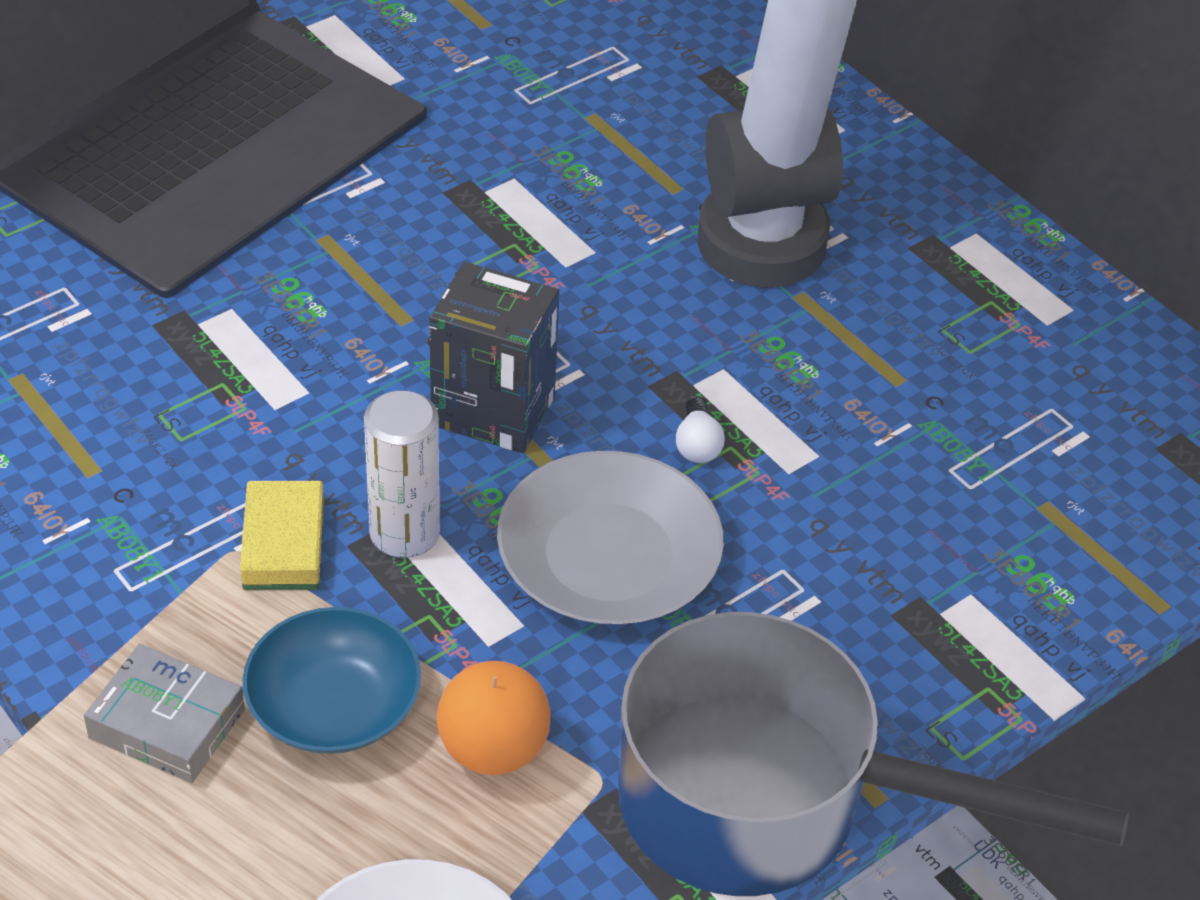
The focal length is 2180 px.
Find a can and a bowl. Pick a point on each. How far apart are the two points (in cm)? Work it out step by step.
Can: at (402, 473), depth ≈ 156.9 cm
Bowl: at (331, 679), depth ≈ 156.0 cm
Gap in the image plane ≈ 15.6 cm
Depth gap = 156.9 - 156.0 = 0.9 cm
Total distance = sqrt(gap in the image plane^2 + depth gap^2) = sqrt(15.6^2 + 0.9^2) = 15.6 cm
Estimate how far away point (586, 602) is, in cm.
161.4
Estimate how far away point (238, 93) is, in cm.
198.8
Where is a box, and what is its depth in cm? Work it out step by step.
Pixel: (493, 356)
Edge pixels: (468, 436), (515, 276)
Size in pixels = sqrt((515 - 468)^2 + (436 - 276)^2) = 167 px
True size ≈ 13.7 cm
Depth = focal length * true size / size in pixels = 2180 * 13.7 / 167 = 178.8 cm
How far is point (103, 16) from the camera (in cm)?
195.8
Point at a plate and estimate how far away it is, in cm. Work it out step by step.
Pixel: (610, 537)
Edge pixels: (497, 537), (722, 537)
Size in pixels = 722 - 497 = 225 px
True size ≈ 16.9 cm
Depth = focal length * true size / size in pixels = 2180 * 16.9 / 225 = 163.7 cm
